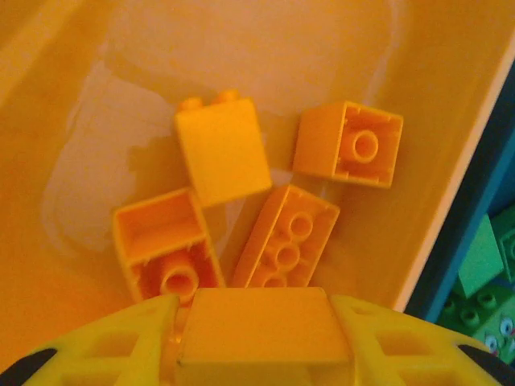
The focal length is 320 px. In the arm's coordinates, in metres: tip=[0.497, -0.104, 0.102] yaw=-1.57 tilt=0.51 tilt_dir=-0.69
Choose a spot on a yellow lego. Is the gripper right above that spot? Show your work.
Yellow lego: at (219, 133)
Where the gripper would land: (255, 313)
Offset right in the image: about -0.001 m
Offset up in the image: about 0.057 m
Image right, in the arm's axes = (cos(yaw), sin(yaw)) = (cos(-1.57), sin(-1.57)) = (0.001, -1.000)
Image up, in the arm's axes = (-sin(yaw), cos(yaw)) = (1.000, 0.001)
Move = offset right * image right + offset up * image up = -0.001 * (0.001, -1.000) + 0.057 * (1.000, 0.001) = (0.057, 0.001) m
New position = tip + move = (0.497, -0.104) + (0.057, 0.001) = (0.554, -0.103) m
Distance to move = sqrt(0.057^2 + 0.001^2) = 0.057 m
Lined up (within 0.02 m)? 0.057 >= 0.02, so no
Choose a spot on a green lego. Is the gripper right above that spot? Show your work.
Green lego: at (484, 317)
Where the gripper would land: (255, 313)
Offset right in the image: about 0.162 m
Offset up in the image: about -0.047 m
Image right, in the arm's axes = (cos(yaw), sin(yaw)) = (cos(-1.57), sin(-1.57)) = (0.001, -1.000)
Image up, in the arm's axes = (-sin(yaw), cos(yaw)) = (1.000, 0.001)
Move = offset right * image right + offset up * image up = 0.162 * (0.001, -1.000) + (-0.047) * (1.000, 0.001) = (-0.047, -0.162) m
New position = tip + move = (0.497, -0.104) + (-0.047, -0.162) = (0.450, -0.266) m
Distance to move = sqrt((-0.047)^2 + (-0.162)^2) = 0.169 m
Lined up (within 0.02 m)? 0.169 >= 0.02, so no
